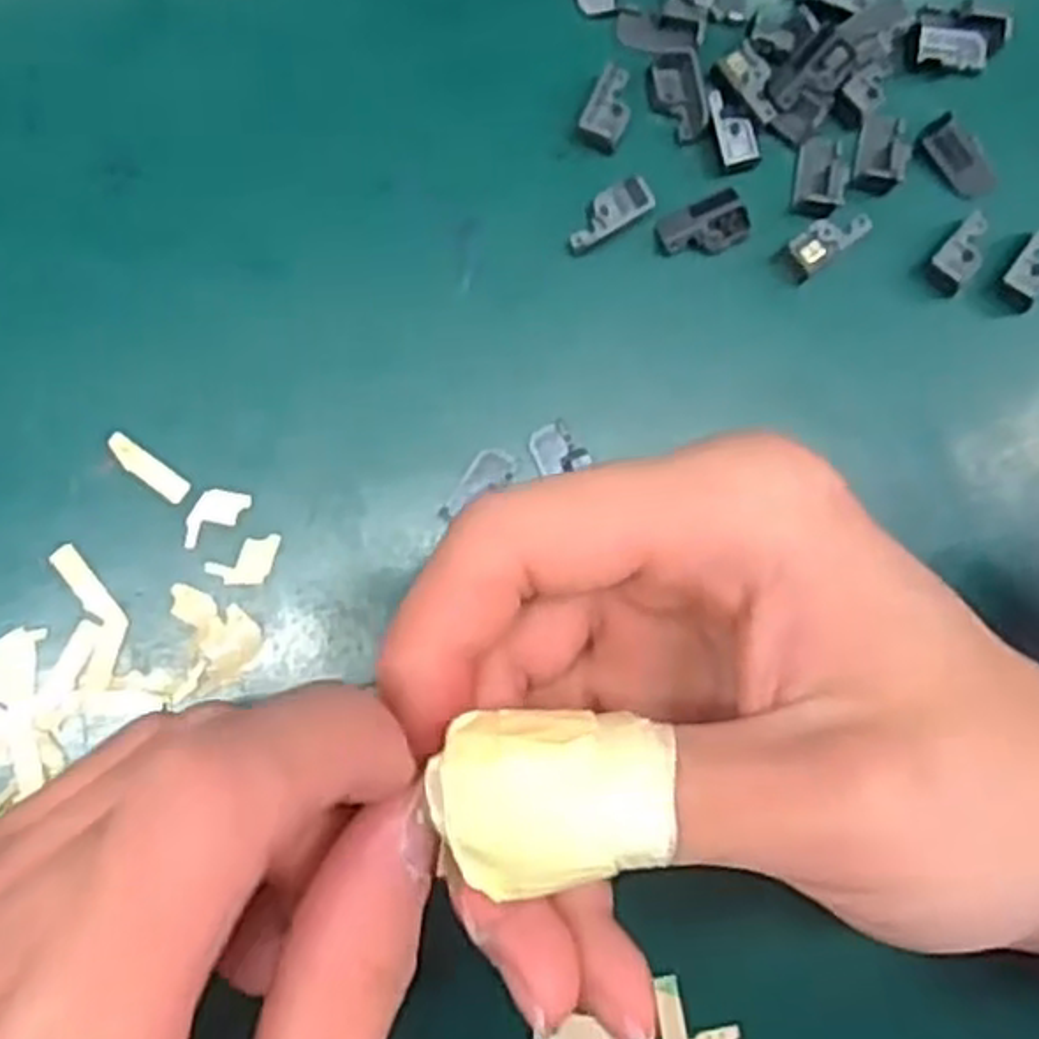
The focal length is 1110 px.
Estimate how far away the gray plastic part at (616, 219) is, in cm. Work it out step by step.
Endpoints: (567, 245), (652, 191)
Physical size ~ 2.5 cm
Size in the image = sqrt((652 - 567)**2 + (245 - 191)**2) = 101 px
Depth = focal length * physical size / size in the image = 1110 * 2.5 / 101 = 27.5 cm
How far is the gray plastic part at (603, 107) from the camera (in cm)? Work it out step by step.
Endpoints: (626, 69), (589, 147)
Physical size ~ 2.2 cm
Size in the image = sqrt((626 - 589)**2 + (147 - 69)**2) = 86 px
Depth = focal length * physical size / size in the image = 1110 * 2.2 / 86 = 28.4 cm
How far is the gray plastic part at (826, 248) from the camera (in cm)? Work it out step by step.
Endpoints: (793, 273), (868, 216)
Physical size ~ 2.4 cm
Size in the image = sqrt((868 - 793)**2 + (273 - 216)**2) = 94 px
Depth = focal length * physical size / size in the image = 1110 * 2.4 / 94 = 28.3 cm
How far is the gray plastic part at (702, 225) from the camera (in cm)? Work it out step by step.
Endpoints: (658, 251), (746, 207)
Physical size ~ 2.5 cm
Size in the image = sqrt((746 - 658)**2 + (251 - 207)**2) = 98 px
Depth = focal length * physical size / size in the image = 1110 * 2.5 / 98 = 28.3 cm
